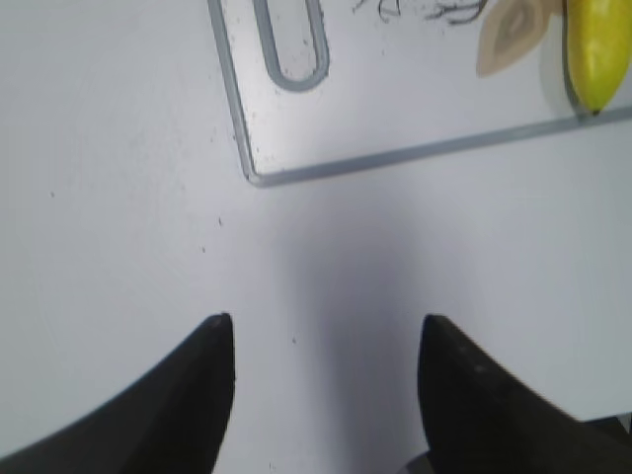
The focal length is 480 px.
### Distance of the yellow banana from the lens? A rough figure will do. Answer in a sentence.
The distance between the camera and the yellow banana comes out to 0.27 metres.

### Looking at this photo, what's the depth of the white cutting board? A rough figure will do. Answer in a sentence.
The camera sees the white cutting board at a depth of 0.31 metres.

